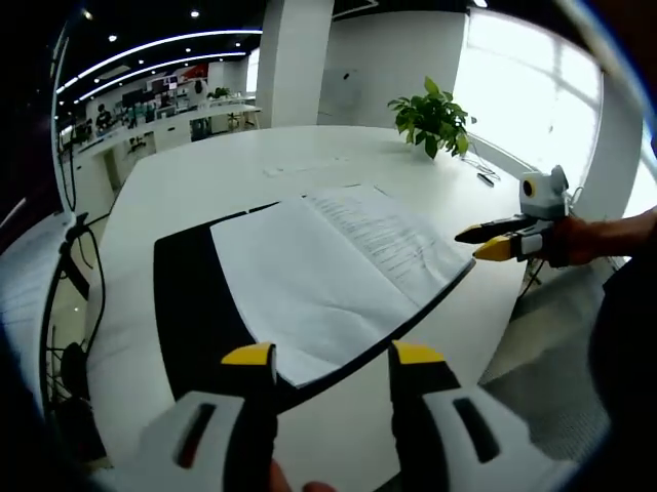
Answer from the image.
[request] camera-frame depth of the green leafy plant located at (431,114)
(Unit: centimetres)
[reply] 73.8 centimetres or so.
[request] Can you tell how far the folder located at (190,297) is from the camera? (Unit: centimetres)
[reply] The depth is 22.6 centimetres.
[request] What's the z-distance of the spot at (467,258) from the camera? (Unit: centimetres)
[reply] The spot at (467,258) sits about 32.3 centimetres away.
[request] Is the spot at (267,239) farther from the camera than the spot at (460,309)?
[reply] Yes
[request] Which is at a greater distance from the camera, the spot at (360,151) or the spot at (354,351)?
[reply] The spot at (360,151).
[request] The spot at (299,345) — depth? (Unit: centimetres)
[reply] The depth is 20.4 centimetres.
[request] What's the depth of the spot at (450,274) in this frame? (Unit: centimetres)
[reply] Roughly 29.2 centimetres.
